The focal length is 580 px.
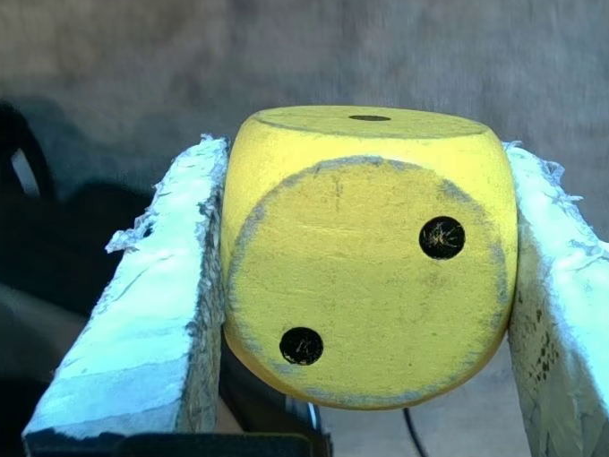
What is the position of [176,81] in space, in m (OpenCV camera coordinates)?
(-0.112, -0.128, 0.504)

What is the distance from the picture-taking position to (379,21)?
1.504ft

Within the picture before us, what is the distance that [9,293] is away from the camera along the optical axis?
0.33m

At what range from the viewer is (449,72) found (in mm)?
481

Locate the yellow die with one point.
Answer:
(365, 254)

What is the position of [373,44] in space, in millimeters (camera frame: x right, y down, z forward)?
(57, -152, 471)

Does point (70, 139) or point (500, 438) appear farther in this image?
point (500, 438)

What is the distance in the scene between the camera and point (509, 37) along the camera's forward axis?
0.46 m

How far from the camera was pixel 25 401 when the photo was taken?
1.275ft

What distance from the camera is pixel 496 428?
0.82 m

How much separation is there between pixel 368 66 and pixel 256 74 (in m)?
0.10

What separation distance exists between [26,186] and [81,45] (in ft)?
0.45

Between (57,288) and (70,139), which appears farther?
(70,139)

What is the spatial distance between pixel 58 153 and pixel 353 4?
315 mm

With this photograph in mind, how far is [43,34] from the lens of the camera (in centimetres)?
48.6

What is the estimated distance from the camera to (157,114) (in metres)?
0.53

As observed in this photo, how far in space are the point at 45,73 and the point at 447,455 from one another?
74.4 cm

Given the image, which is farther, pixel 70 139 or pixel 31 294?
pixel 70 139
